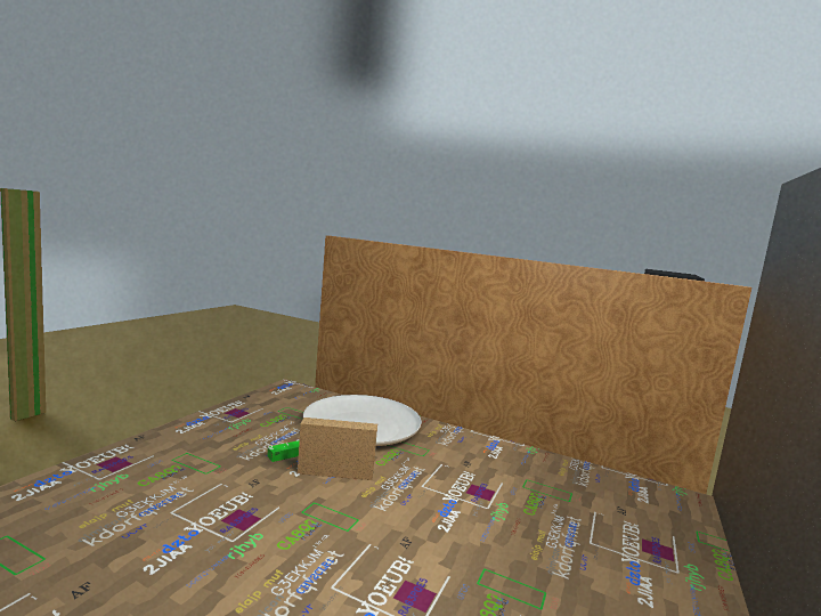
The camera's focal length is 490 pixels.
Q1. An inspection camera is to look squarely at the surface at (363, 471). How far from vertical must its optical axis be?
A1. approximately 90°

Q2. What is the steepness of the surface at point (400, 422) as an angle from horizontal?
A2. approximately 12°

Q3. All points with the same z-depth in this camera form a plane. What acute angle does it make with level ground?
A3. approximately 80°

